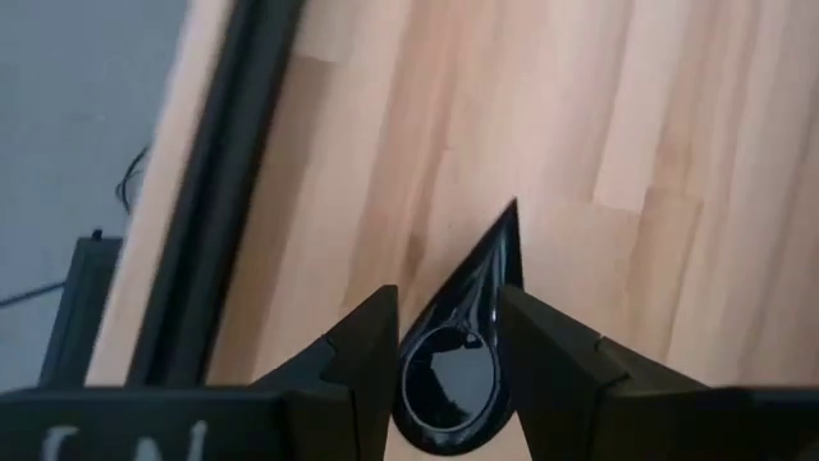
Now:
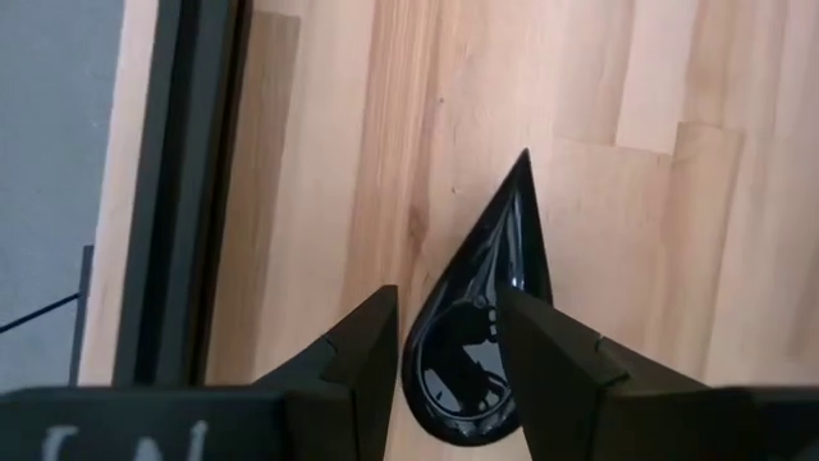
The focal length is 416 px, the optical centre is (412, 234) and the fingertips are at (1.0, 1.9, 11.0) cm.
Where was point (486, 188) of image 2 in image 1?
[478, 227]
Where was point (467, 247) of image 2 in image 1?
[457, 277]
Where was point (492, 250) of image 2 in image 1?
[477, 282]
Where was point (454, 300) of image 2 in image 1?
[441, 321]
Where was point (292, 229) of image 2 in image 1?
[305, 242]
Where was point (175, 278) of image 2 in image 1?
[199, 282]
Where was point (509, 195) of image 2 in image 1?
[497, 237]
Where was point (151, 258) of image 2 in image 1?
[181, 260]
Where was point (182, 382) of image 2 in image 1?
[190, 381]
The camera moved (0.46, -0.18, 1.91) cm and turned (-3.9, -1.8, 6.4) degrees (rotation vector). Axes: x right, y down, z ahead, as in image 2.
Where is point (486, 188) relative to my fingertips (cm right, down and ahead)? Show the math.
In image 1: (478, 227)
Lens distortion: small
Without the rotation = (478, 227) rotated by (3.9, 1.8, -6.4) degrees = (489, 190)
Disparity in x = 489 − 486 = 3 px, too small to triangulate
Depth by eye ≈ 14.1 cm
Right of the camera = (x − centre x) × depth / focal length = (486 − 412) × 14.1 / 416 = 2.5 cm
Down from the camera = (y − centre y) × depth / focal length = (188 − 234) × 14.1 / 416 = -1.6 cm
From the fingertips = (right, down, depth) − fingertips = (2.5, -1.6, 14.1) − (1.0, 1.9, 11.0) = (1.5, -3.5, 3.1) cm
Between the fingers? no
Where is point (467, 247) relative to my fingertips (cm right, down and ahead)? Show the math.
In image 1: (457, 277)
Lens distortion: small
Without the rotation = (457, 277) rotated by (3.9, 1.8, -6.4) degrees = (473, 243)
Disparity in x = 473 − 467 = 6 px, too small to triangulate
Depth by eye ≈ 12.4 cm
Right of the camera = (x − centre x) × depth / focal length = (467 − 412) × 12.4 / 416 = 1.6 cm
Down from the camera = (y − centre y) × depth / focal length = (247 − 234) × 12.4 / 416 = 0.4 cm
From the fingertips = (right, down, depth) − fingertips = (1.6, 0.4, 12.4) − (1.0, 1.9, 11.0) = (0.6, -1.5, 1.4) cm
Between the fingers? no
